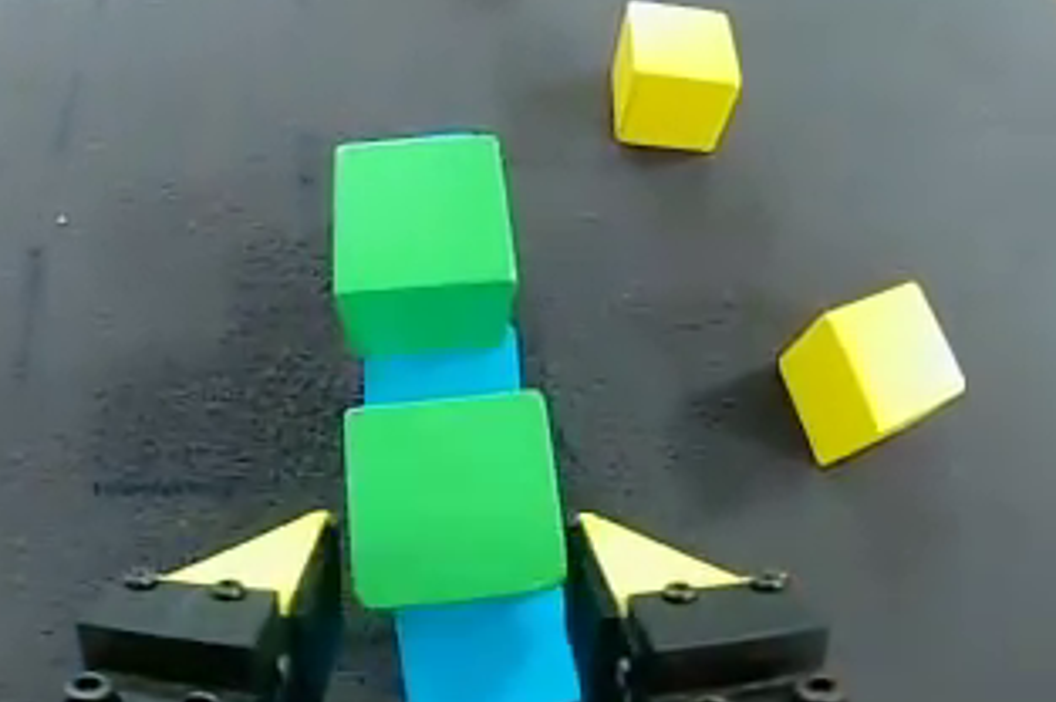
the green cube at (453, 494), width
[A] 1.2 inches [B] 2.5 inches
[A]
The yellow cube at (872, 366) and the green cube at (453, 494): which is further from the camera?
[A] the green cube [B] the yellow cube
[B]
